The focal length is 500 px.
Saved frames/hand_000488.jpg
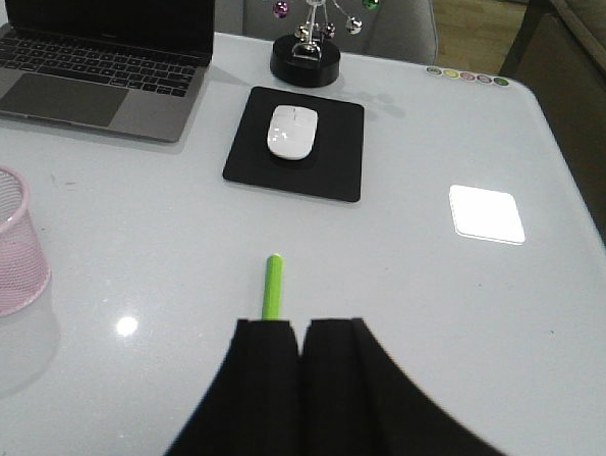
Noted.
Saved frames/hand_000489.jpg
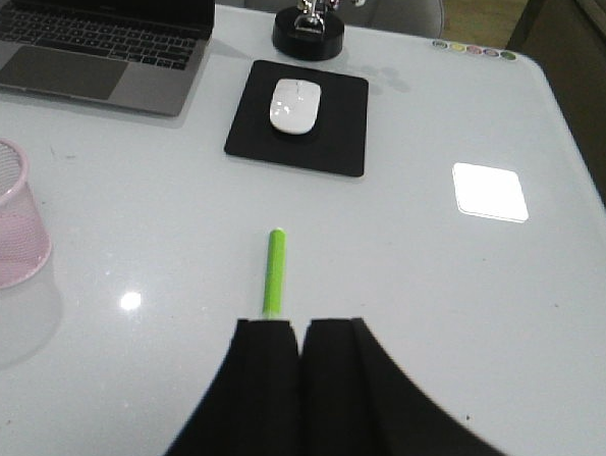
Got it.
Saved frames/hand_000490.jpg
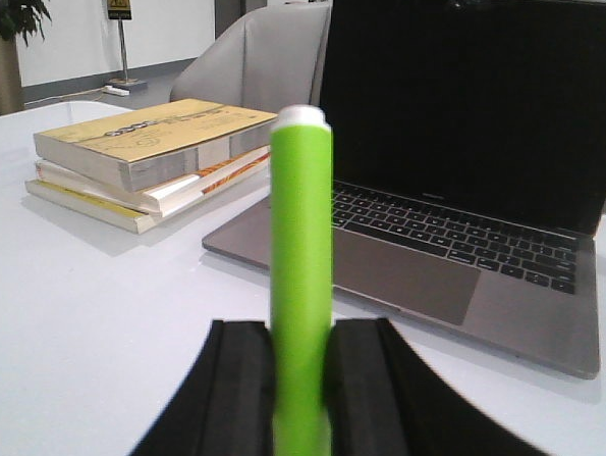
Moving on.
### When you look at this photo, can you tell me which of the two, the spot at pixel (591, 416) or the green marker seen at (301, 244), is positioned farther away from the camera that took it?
spot at pixel (591, 416)

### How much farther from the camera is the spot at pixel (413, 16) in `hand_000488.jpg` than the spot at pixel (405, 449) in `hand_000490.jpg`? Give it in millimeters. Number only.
773

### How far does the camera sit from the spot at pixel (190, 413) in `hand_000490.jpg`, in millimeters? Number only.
81

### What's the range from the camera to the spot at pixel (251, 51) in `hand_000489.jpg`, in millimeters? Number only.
716

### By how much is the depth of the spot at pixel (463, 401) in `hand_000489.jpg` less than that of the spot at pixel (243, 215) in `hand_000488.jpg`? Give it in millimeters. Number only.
126

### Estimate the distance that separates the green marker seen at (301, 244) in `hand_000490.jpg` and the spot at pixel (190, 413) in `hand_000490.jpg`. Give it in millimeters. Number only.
42

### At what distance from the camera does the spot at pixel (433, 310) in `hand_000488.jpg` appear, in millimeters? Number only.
494

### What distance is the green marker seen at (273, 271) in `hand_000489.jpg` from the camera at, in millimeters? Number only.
462

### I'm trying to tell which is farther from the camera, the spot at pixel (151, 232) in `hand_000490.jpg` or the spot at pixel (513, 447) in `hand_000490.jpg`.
spot at pixel (151, 232) in `hand_000490.jpg`

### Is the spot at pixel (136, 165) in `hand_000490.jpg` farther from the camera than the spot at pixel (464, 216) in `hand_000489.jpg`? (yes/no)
no

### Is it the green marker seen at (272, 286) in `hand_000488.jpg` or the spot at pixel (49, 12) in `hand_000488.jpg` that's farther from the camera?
spot at pixel (49, 12) in `hand_000488.jpg`

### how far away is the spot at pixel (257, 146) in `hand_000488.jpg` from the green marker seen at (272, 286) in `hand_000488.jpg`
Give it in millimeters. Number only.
220

